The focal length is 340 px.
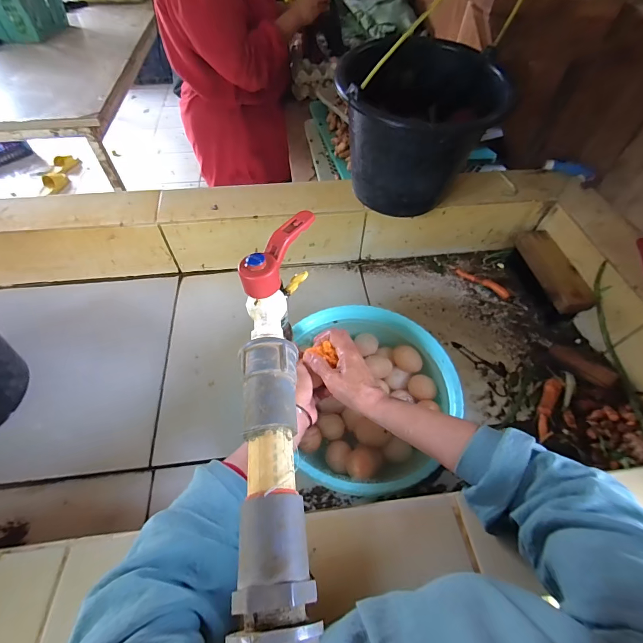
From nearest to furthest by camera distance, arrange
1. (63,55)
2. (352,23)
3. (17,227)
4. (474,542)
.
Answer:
(474,542) → (17,227) → (352,23) → (63,55)

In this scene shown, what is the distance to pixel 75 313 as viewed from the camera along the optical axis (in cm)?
63.6

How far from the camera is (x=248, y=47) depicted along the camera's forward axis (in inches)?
34.44

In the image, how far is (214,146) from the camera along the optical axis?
1113 mm

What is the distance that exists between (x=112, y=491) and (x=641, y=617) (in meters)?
0.582

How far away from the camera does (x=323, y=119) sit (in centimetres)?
99.0

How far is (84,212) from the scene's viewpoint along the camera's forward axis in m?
0.627

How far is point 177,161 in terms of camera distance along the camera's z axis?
2.250 m

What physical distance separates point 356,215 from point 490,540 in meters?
0.547

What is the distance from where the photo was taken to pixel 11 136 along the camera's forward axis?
1.257 meters

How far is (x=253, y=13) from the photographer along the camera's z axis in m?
0.971

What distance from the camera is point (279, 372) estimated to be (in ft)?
0.695

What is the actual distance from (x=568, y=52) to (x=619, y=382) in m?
0.556

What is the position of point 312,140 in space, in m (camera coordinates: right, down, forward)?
(-0.026, -0.514, 0.957)

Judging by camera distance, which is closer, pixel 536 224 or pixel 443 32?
pixel 536 224

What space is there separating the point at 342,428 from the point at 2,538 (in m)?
0.491

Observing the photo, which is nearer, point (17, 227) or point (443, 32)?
point (17, 227)

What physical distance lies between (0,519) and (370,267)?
745mm

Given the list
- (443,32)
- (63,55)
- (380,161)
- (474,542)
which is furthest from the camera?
(63,55)

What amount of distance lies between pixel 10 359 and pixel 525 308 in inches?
36.40

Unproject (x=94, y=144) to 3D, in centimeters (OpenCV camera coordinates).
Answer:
(-87.6, -68.6, 130.5)

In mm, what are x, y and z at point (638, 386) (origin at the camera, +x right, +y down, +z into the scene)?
(519, 107, 553)

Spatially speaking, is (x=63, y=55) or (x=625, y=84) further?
(x=63, y=55)
